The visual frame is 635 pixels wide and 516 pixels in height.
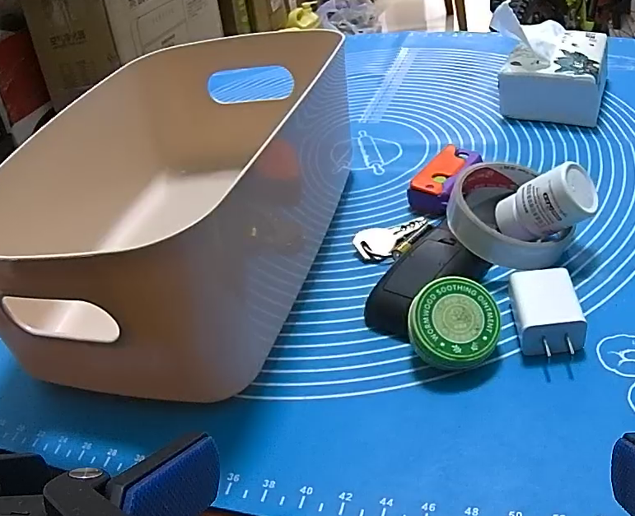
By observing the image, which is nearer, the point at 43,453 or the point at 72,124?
the point at 43,453

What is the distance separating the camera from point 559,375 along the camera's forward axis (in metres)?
0.30

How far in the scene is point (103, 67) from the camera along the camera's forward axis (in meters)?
1.20

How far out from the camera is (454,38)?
758 millimetres

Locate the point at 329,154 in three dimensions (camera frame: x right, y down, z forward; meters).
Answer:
(0.008, -0.072, 0.427)

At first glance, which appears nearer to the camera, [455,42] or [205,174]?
[205,174]

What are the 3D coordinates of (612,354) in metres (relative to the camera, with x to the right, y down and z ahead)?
(0.160, 0.052, 0.306)

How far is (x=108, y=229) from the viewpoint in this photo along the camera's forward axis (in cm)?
49.1

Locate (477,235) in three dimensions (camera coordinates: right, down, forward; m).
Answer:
(0.096, -0.014, 0.364)

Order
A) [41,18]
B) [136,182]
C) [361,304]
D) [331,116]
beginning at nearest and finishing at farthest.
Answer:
[361,304] → [331,116] → [136,182] → [41,18]

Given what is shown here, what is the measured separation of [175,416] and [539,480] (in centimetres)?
20.0

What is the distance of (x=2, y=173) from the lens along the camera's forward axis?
37.9 cm

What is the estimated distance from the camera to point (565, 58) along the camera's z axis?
0.51 metres

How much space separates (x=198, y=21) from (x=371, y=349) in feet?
4.11

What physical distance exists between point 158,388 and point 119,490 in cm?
23.7

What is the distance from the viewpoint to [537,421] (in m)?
0.28

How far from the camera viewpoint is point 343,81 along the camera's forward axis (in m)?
0.45

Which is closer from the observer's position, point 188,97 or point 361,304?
point 361,304

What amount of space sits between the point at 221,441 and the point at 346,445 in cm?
6.8

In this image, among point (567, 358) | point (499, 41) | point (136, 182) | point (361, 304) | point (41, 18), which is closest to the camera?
point (567, 358)

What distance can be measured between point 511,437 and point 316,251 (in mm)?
184

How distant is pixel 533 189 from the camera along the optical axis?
363mm

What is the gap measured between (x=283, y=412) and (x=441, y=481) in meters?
0.10
